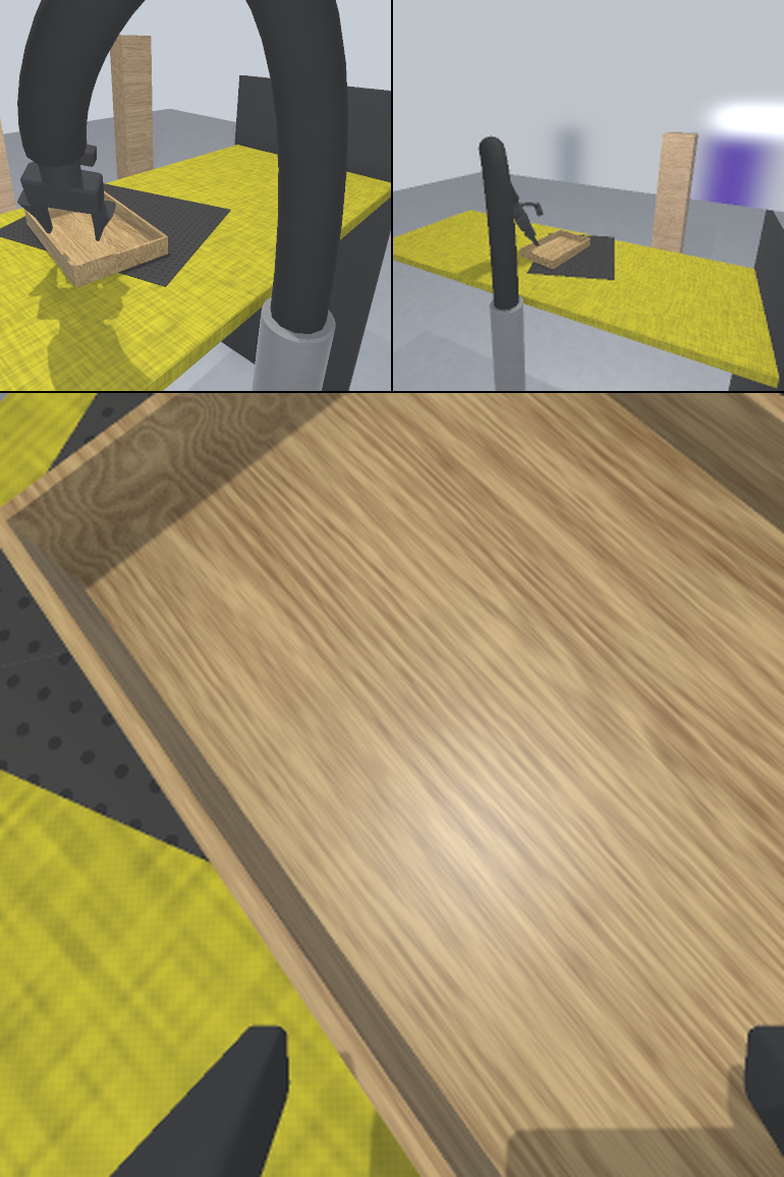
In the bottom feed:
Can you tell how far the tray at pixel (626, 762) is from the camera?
6 inches.
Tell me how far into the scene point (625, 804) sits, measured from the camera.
6 inches.
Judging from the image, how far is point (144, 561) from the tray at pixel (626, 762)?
6 inches.
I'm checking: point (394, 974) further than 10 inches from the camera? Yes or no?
No.
